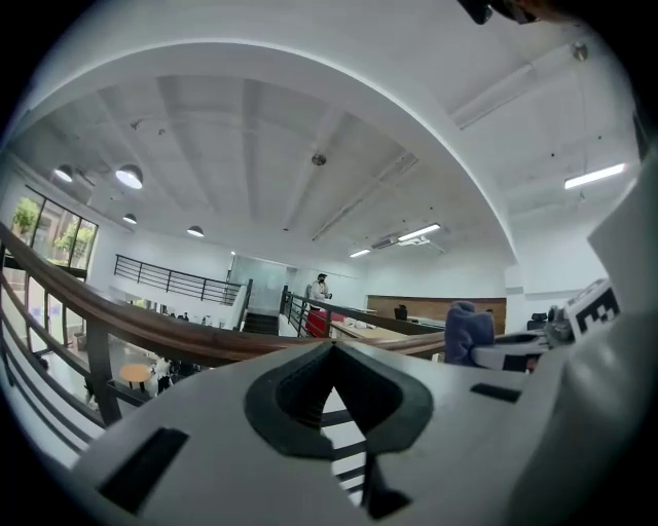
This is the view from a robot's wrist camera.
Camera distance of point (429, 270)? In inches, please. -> 179.3in
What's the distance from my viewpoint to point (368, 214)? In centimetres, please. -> 412.3cm
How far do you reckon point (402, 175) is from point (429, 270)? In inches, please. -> 133.5in
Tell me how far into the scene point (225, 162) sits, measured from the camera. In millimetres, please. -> 2826mm
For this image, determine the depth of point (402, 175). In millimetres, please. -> 2401mm
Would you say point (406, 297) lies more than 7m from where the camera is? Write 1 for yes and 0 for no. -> 0
